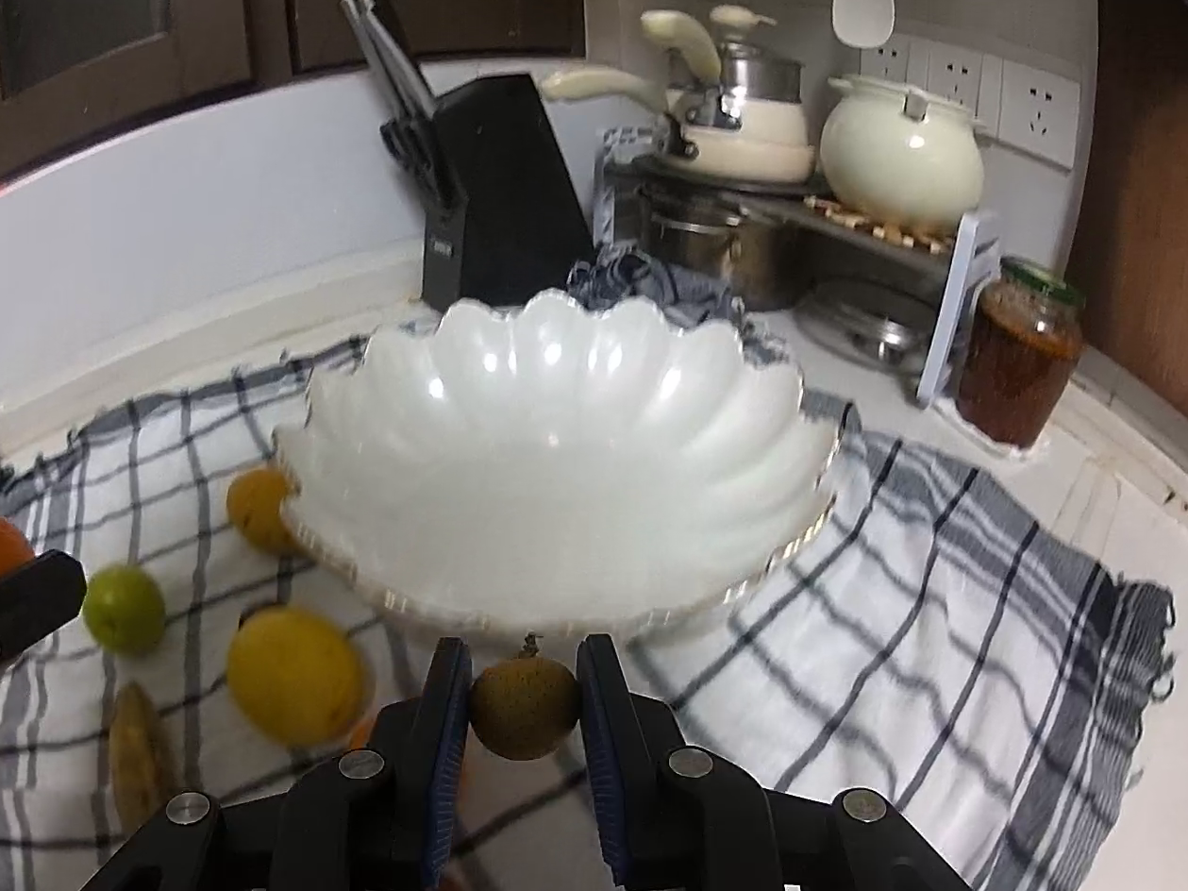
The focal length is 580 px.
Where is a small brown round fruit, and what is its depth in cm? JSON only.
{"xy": [524, 701], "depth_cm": 10.4}
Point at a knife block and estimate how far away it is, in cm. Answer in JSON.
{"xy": [491, 206], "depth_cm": 46.5}
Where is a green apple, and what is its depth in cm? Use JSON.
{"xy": [125, 609], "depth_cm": 23.6}
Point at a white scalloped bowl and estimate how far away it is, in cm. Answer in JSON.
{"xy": [561, 475], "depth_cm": 34.4}
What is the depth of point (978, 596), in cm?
25.3
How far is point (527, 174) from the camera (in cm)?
46.2
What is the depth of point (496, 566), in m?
0.291
